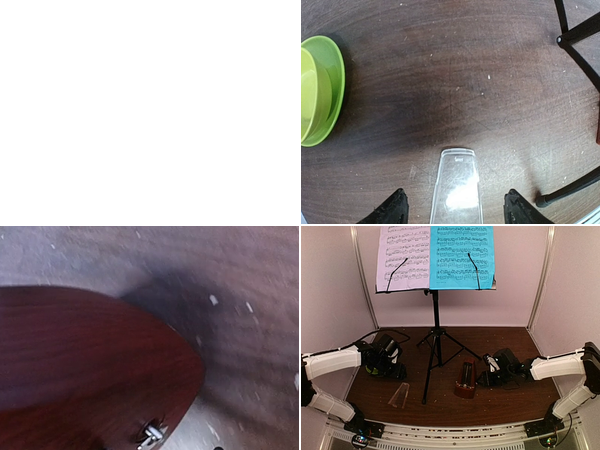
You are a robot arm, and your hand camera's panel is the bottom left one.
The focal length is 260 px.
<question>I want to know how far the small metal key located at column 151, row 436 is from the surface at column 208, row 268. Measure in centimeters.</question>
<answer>10.1 cm</answer>
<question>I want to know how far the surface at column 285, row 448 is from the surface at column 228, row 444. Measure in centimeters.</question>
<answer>3.3 cm</answer>
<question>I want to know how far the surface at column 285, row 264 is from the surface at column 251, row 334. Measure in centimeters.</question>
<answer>4.5 cm</answer>
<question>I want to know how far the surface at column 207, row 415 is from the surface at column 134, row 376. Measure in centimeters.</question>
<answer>7.5 cm</answer>
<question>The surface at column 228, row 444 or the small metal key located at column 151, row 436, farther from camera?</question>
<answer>the surface at column 228, row 444</answer>
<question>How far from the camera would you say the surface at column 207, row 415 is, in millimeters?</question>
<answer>140 mm</answer>
